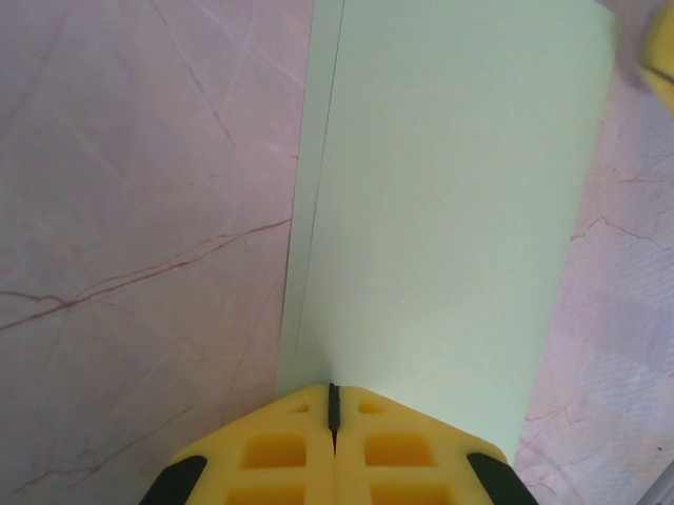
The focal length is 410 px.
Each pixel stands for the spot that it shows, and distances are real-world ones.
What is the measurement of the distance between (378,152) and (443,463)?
58mm

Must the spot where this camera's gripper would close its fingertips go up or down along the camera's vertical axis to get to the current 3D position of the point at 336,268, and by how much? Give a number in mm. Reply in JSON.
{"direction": "up", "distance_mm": 32}

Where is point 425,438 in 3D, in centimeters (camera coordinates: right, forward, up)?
(1.6, 6.8, -3.0)

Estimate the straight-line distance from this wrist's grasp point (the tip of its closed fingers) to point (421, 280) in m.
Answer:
0.037

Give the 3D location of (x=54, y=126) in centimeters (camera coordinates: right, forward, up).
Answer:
(-3.6, 5.3, 1.6)

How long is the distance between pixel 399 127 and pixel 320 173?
0.84 inches

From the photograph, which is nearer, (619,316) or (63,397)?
(63,397)

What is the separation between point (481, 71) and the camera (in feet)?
0.315

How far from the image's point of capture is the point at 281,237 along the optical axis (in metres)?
0.077

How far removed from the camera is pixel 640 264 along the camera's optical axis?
19.1 centimetres

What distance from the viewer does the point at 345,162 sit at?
0.081 m

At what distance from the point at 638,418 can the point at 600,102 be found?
227 millimetres

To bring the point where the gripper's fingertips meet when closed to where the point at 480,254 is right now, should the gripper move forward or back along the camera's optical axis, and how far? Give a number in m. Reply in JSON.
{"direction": "forward", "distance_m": 0.022}

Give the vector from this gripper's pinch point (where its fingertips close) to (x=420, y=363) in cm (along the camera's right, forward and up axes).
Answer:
(2.3, 1.8, 0.6)

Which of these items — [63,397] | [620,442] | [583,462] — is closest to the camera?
[63,397]

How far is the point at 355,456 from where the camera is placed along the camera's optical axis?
0.063 m

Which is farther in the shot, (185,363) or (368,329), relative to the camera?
(368,329)

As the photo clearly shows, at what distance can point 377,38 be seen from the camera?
0.077 metres

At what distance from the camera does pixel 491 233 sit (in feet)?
0.376

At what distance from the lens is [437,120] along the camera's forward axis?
9.2cm

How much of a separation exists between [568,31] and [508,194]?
47mm

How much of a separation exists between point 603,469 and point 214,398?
0.267 meters

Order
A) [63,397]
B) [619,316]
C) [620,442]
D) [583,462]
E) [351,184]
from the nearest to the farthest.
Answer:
[63,397], [351,184], [619,316], [583,462], [620,442]

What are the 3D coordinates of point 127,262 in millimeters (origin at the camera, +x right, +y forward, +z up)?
(-31, 62, -1)

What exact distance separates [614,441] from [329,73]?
10.87 inches

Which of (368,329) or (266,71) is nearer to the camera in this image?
(266,71)

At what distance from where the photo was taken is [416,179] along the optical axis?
0.093m
